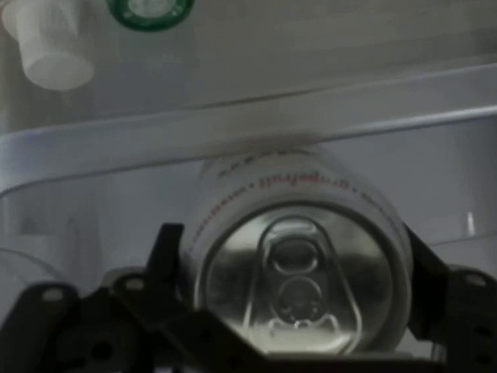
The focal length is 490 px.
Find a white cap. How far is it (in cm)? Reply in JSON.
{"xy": [58, 63], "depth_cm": 20.1}
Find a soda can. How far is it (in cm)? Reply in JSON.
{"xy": [297, 259], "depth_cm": 13.2}
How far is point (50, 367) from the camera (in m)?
0.10
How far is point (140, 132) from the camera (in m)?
0.16
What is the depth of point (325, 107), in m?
0.17
